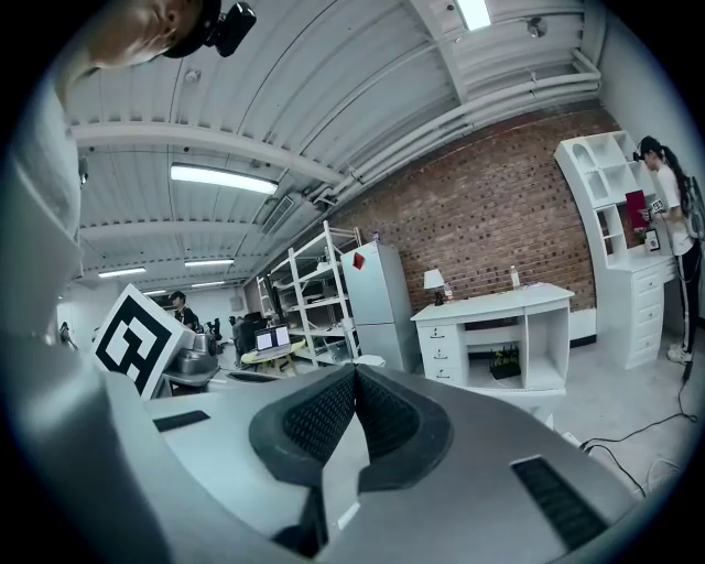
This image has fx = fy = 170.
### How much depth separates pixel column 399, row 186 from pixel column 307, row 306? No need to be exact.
Pixel column 307, row 306 is 0.4 m farther back.

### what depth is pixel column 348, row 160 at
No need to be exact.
Depth: 2.1 m.

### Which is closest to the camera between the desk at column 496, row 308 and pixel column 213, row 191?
That would be the desk at column 496, row 308.

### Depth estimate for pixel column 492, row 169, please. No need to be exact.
The camera is 1.3 m from pixel column 492, row 169.

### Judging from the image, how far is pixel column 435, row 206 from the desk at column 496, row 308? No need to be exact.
It comes to 1.3 m.

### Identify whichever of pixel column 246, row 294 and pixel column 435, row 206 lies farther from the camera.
Pixel column 246, row 294 is more distant.

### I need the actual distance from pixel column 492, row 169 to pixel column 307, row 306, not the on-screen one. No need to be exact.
Approximately 2.9 m.

